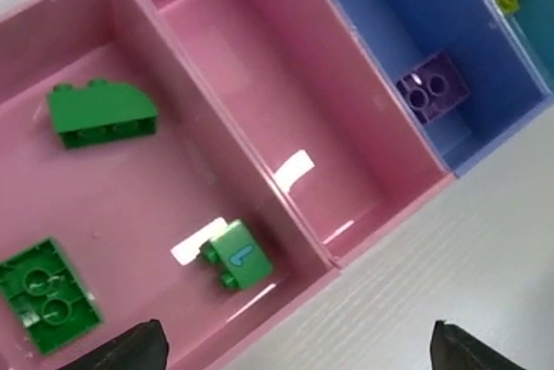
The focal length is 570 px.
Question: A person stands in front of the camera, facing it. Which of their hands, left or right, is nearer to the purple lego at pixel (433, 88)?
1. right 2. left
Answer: 2

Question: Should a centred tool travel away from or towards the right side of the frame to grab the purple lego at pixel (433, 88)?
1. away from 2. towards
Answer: 2

